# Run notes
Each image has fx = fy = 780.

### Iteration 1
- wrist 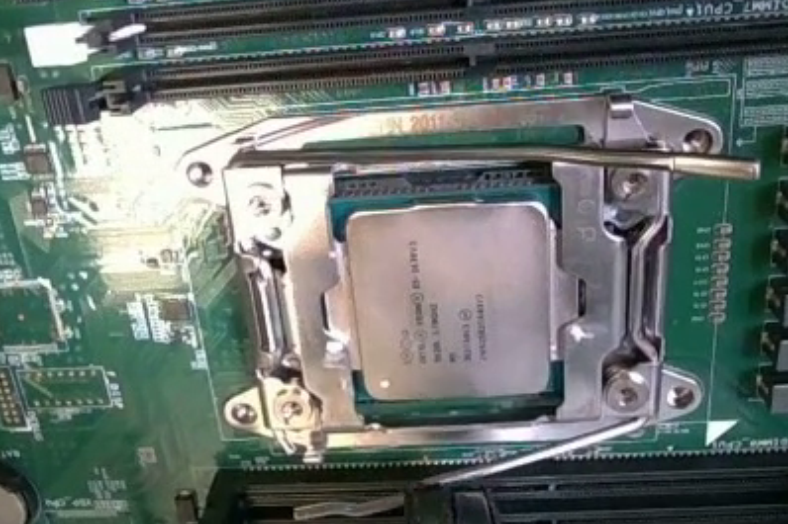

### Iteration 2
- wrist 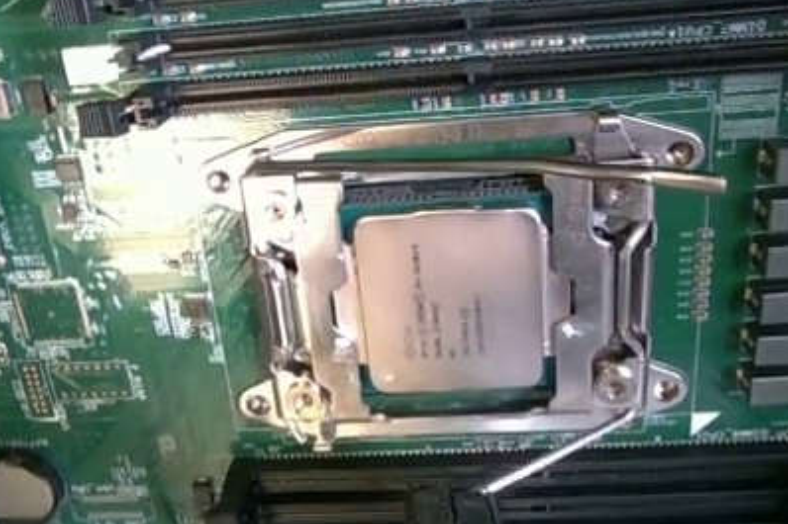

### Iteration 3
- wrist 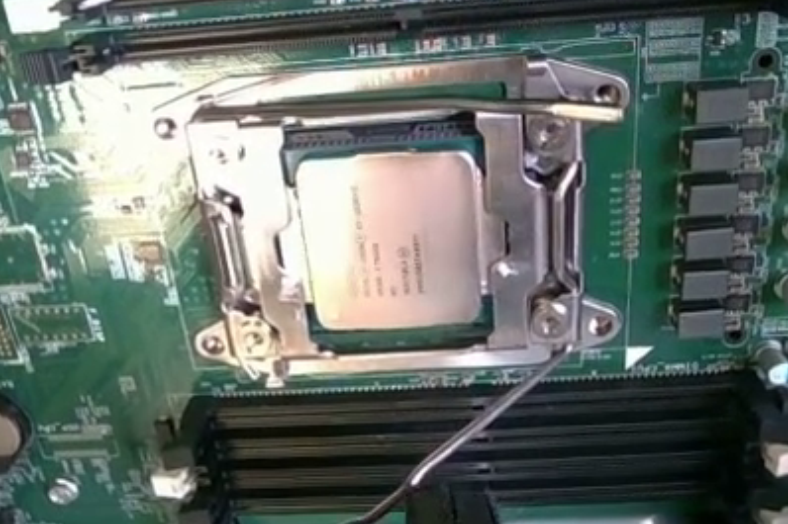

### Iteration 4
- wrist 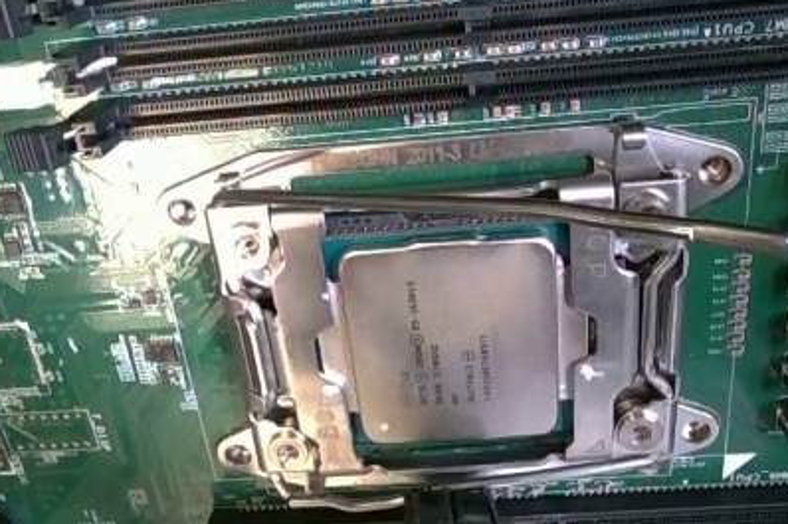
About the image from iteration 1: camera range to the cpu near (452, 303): 15.3 cm.
